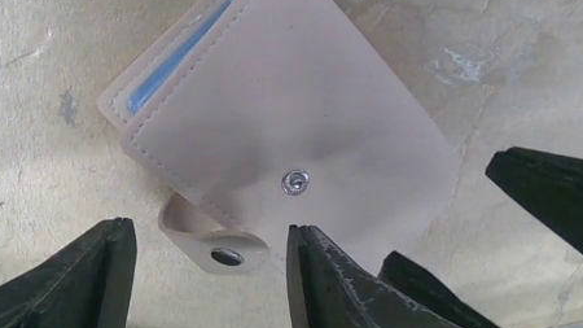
Which way in the image, up or down, should the robot move the credit card to put it at the card holder located at (289, 138)?
1) up
2) down
2
would sliding the gripper to the right take it further from the card holder located at (289, 138)?
1) Yes
2) No
2
Does the credit card have to shift right or left so it's in the horizontal middle of the photo?
1) right
2) left
1
If the gripper travels 6 centimetres the way it's pointing, do its fingertips stop short of the point level with the credit card?
1) Yes
2) No
2
